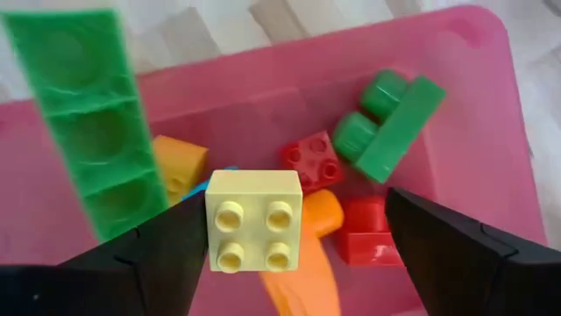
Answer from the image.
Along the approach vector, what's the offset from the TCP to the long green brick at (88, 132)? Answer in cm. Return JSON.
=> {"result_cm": 1.3}
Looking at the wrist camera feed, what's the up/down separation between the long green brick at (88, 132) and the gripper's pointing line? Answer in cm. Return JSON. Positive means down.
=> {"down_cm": -2.5}
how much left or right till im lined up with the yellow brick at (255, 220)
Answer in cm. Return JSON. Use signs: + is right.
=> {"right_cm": -1.9}
